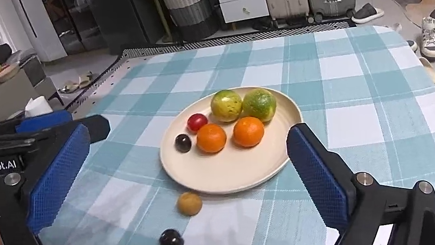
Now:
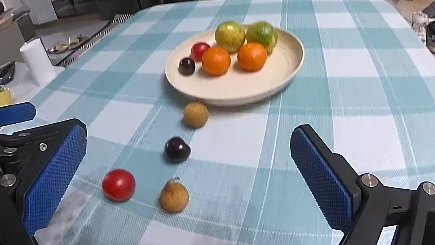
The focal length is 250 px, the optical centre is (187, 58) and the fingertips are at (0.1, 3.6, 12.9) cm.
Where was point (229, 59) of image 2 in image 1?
[225, 135]
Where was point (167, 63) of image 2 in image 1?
[164, 139]
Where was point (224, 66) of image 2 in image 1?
[220, 145]
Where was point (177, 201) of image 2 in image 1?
out of view
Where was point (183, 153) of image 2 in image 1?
out of view
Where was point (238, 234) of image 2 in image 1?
out of view
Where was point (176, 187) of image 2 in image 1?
out of view
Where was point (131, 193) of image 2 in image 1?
out of view
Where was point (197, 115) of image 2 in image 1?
[190, 206]
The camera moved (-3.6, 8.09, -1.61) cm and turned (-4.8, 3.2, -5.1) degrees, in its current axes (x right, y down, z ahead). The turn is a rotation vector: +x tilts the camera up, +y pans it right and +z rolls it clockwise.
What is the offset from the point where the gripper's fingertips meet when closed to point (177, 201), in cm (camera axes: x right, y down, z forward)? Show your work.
In image 1: out of view, so can't triangulate
Estimated depth ≈ 18.7 cm
Right of the camera ≈ -0.8 cm
Down from the camera ≈ 12.0 cm
Offset = (right, down, depth) − fingertips = (-0.8, 12.0, 18.7) − (0.1, 3.6, 12.9) = (-0.9, 8.4, 5.8) cm
Between the fingers? no
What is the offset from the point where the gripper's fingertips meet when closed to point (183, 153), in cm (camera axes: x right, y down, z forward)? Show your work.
In image 1: out of view, so can't triangulate
Estimated depth ≈ 24.0 cm
Right of the camera ≈ -0.5 cm
Down from the camera ≈ 9.6 cm
Offset = (right, down, depth) − fingertips = (-0.5, 9.6, 24.0) − (0.1, 3.6, 12.9) = (-0.6, 6.0, 11.1) cm
Between the fingers? no
